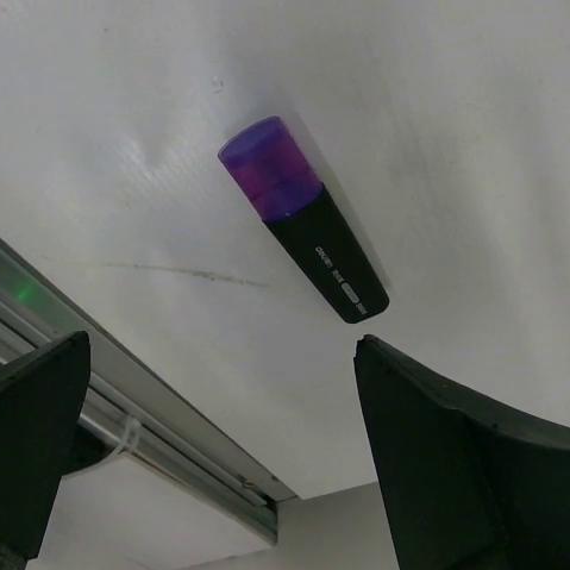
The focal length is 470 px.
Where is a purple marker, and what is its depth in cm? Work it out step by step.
Pixel: (264, 160)
Edge pixels: (281, 243), (335, 205)
Span in the image = sqrt((335 - 281)^2 + (243 - 205)^2) = 66 px
Physical span ≈ 2.5 cm
Depth = focal length * physical span / span in the image = 470 * 2.5 / 66 = 17.8 cm
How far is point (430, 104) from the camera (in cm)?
16.2
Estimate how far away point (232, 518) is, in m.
0.376
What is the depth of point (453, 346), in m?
0.244
